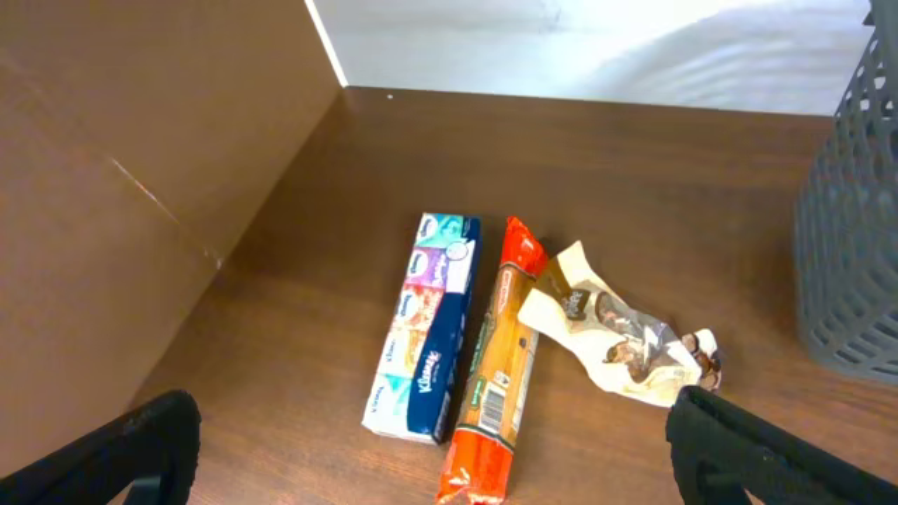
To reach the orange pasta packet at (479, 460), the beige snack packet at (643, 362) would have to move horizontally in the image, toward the left.
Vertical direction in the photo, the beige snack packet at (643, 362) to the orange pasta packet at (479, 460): down.
